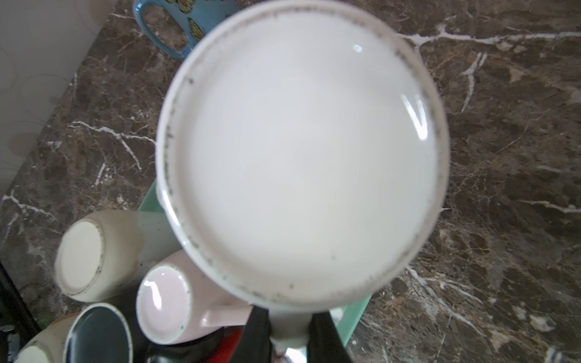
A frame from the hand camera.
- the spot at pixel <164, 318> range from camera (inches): 6
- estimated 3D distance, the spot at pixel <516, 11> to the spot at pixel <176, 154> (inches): 15
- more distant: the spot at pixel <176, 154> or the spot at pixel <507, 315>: spot at pixel <507, 315>
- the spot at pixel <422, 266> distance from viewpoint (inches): 8
